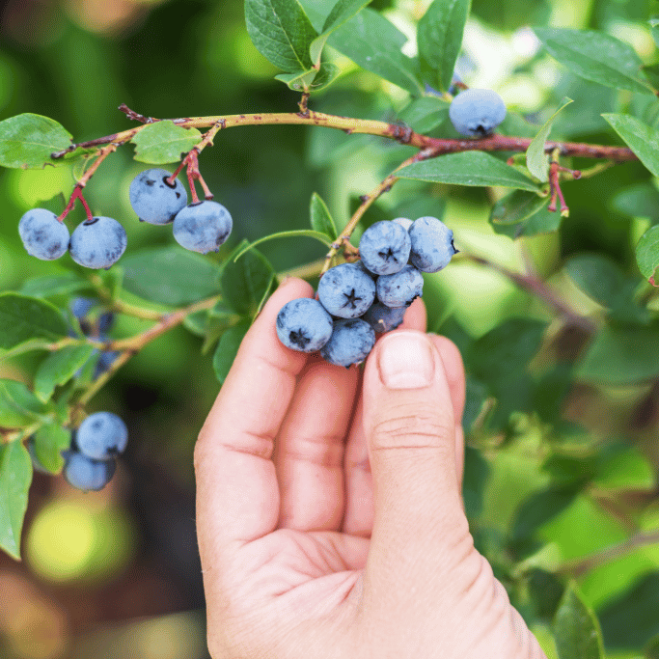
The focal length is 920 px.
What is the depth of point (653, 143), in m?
0.22
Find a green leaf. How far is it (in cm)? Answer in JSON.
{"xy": [468, 171], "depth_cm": 21.2}
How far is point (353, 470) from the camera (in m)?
0.28
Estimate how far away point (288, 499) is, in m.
0.26
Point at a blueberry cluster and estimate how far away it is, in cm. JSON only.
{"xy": [111, 233], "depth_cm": 21.4}
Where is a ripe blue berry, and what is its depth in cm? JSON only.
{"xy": [477, 112], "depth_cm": 23.2}
